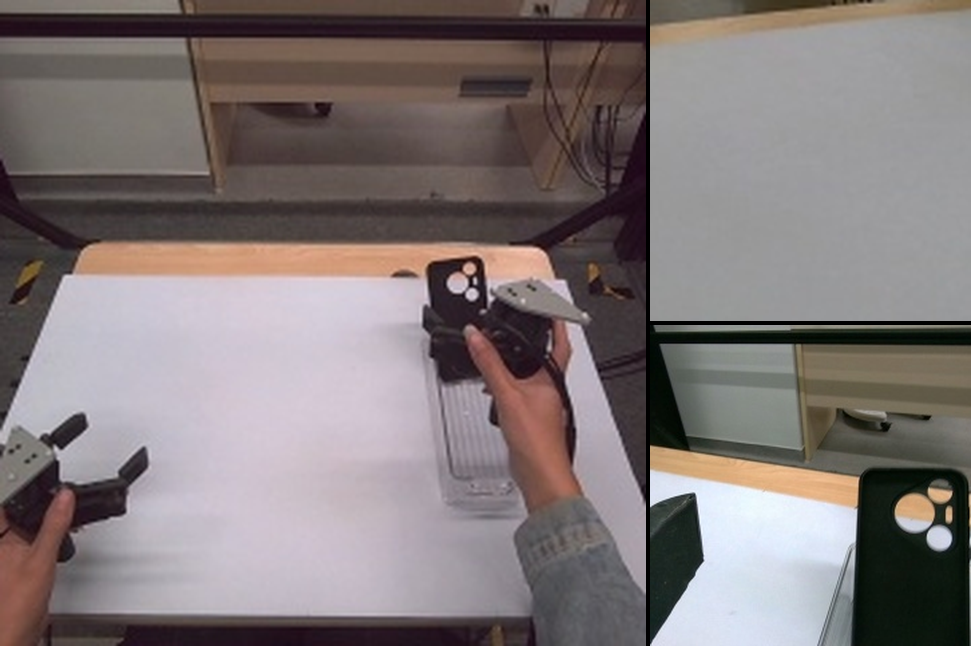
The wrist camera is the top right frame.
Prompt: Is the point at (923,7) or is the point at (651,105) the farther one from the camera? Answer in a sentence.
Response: The point at (923,7) is further.

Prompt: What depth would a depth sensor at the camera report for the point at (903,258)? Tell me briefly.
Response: Somewhere near 26.1 centimetres.

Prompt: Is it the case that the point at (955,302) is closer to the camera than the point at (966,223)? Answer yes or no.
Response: yes

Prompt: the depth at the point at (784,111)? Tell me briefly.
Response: About 37.0 centimetres.

